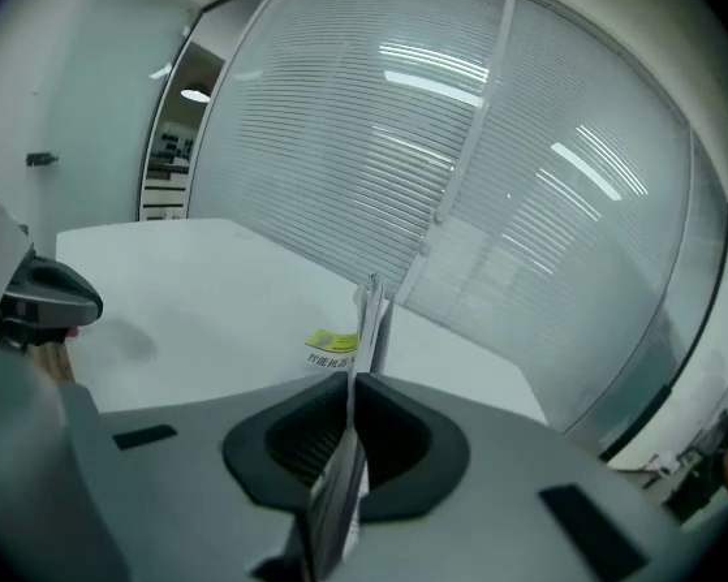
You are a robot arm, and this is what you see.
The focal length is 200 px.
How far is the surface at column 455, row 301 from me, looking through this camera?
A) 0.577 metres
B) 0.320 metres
A

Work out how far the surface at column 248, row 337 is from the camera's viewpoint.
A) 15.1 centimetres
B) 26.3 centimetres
B

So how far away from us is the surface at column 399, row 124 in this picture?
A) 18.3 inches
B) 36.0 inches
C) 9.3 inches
A

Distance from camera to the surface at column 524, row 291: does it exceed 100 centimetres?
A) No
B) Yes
A

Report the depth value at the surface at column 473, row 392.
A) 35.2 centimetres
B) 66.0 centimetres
A

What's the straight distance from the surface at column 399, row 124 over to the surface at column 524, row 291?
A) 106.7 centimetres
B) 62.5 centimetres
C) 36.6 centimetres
B

